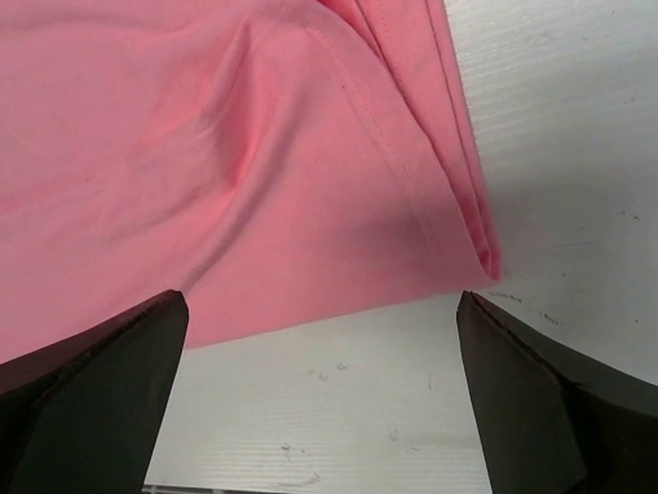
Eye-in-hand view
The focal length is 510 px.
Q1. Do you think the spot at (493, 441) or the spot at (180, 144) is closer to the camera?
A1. the spot at (493, 441)

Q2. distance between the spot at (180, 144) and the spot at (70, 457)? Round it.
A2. about 19 centimetres

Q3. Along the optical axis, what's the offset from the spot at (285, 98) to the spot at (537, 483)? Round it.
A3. about -14 centimetres

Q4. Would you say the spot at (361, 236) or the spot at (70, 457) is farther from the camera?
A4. the spot at (361, 236)

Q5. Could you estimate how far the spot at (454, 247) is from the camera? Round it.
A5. about 23 centimetres

